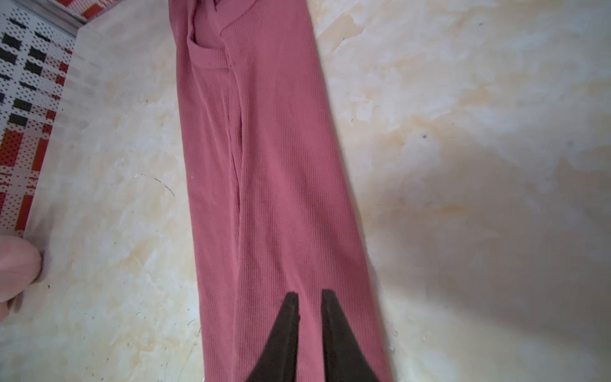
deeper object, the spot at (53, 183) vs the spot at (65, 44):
The spot at (65, 44)
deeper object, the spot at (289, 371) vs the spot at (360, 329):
The spot at (360, 329)
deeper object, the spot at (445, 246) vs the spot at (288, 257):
The spot at (288, 257)
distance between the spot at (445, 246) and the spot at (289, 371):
4.5 in
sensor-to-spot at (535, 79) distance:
5.2 in
